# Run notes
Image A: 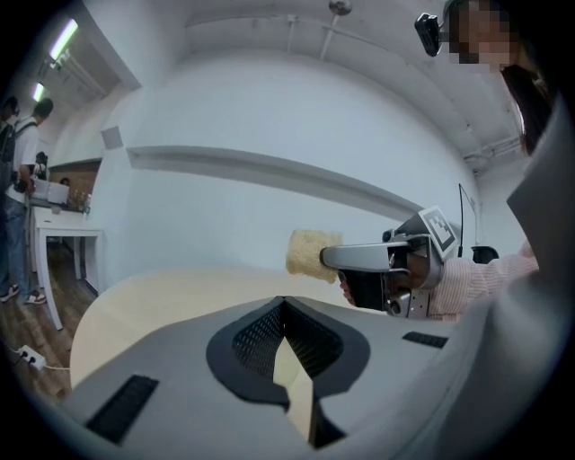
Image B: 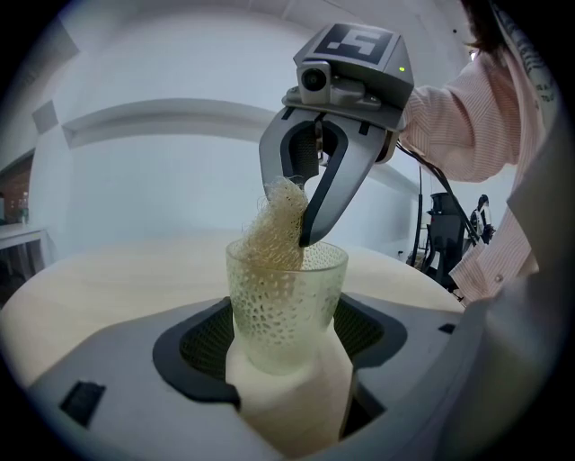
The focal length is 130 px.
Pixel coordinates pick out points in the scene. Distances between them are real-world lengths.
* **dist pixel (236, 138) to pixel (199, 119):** 278 mm
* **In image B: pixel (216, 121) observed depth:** 673 mm
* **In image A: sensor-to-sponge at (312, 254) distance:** 169 mm
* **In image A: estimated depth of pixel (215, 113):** 777 mm
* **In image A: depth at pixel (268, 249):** 927 mm
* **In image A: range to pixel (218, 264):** 878 mm
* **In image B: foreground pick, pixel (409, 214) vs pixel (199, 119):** pixel (199, 119)
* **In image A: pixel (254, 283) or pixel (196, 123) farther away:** pixel (196, 123)
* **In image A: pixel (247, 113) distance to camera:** 803 mm
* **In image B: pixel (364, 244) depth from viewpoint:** 1329 mm
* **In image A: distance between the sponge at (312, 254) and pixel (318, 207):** 859 mm
